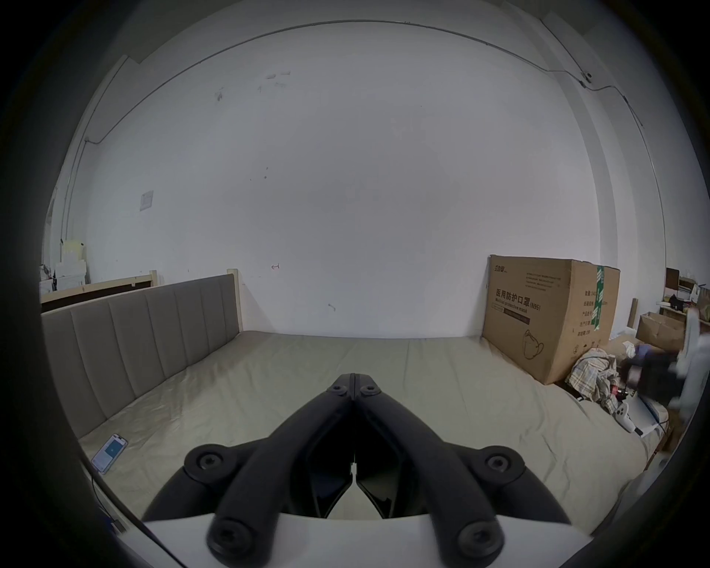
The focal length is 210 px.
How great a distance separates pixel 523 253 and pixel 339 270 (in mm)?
1171

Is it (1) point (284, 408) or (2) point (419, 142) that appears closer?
(1) point (284, 408)

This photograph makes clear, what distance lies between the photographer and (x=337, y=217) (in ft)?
3.57

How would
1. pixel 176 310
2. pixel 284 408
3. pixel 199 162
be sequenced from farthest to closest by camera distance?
pixel 199 162 > pixel 176 310 > pixel 284 408

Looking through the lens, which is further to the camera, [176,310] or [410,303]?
[410,303]

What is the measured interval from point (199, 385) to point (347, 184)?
1.16 m

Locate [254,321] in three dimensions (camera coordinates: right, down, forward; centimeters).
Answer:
(-62.7, 23.1, 119.0)

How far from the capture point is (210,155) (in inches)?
41.45

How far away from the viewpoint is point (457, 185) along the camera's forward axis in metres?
1.03

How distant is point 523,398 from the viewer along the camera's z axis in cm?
49.8

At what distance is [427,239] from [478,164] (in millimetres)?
608

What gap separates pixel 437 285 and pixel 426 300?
0.10 meters

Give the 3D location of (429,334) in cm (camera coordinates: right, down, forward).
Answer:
(43.2, 29.3, 115.4)

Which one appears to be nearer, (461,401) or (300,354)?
(461,401)

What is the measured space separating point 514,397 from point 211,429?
0.94 metres

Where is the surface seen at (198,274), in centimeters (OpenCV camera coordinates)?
(-107.0, -6.7, 116.6)

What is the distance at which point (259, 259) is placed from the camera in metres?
1.14

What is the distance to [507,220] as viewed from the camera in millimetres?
1035

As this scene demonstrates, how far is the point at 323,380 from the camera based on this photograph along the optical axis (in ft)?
2.33

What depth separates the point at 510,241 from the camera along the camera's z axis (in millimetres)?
1052

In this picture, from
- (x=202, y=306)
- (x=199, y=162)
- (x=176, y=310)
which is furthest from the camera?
(x=199, y=162)

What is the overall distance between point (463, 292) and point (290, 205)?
43.47 inches

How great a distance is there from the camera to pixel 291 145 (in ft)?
3.40
